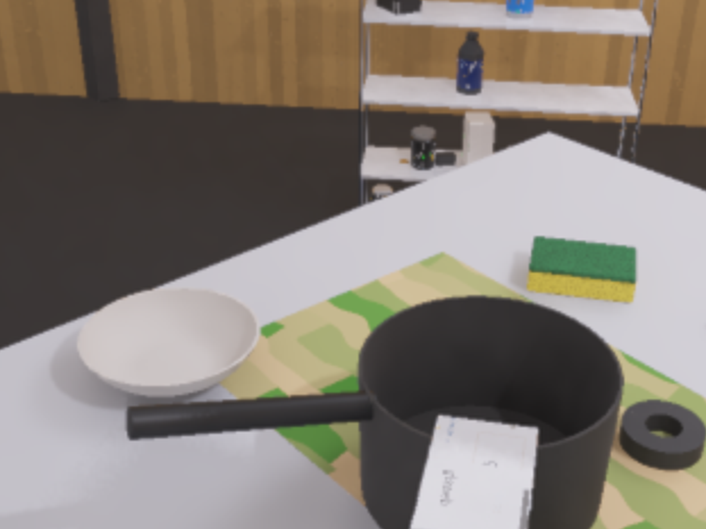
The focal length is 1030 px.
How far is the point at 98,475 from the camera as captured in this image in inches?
32.93

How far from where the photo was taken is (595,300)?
1.066m

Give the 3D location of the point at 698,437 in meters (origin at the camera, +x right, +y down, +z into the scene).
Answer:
(0.290, 0.145, 0.842)

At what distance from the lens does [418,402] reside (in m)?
0.889

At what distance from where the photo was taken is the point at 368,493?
2.577ft

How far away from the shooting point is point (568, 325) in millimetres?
828

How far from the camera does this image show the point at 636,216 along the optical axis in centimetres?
123.6

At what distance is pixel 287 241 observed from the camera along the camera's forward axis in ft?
3.861

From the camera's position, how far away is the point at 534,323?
85.0 centimetres

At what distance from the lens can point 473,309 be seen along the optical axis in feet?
2.816
